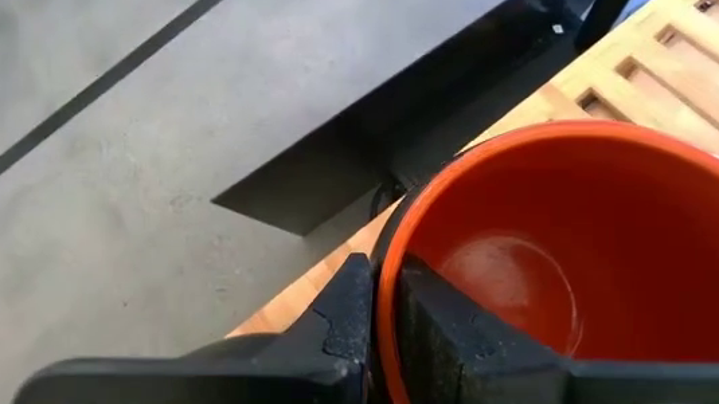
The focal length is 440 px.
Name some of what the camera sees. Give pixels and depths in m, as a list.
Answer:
- red-orange mug [550, 257]: 0.150 m

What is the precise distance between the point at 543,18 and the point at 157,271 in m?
1.134

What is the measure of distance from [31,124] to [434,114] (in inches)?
57.50

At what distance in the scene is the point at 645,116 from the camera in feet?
0.725

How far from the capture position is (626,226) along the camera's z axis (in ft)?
0.429

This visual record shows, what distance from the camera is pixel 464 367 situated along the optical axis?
5.9cm

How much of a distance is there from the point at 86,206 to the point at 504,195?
1484 mm

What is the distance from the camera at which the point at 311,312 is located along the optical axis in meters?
0.073

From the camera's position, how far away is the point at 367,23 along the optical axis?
4.442 ft

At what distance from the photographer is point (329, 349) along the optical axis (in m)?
0.061

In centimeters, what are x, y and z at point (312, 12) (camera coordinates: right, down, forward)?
(-15.5, -61.7, 139.4)

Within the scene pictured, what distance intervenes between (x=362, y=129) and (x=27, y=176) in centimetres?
132.0

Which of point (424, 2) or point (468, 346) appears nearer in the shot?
point (468, 346)

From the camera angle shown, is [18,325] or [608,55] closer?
[608,55]

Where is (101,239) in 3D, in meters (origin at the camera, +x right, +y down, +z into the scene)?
(-0.784, 0.114, 1.279)

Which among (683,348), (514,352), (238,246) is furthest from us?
(238,246)

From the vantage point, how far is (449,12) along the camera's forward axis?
1.324 m

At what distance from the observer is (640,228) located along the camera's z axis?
12.8 cm
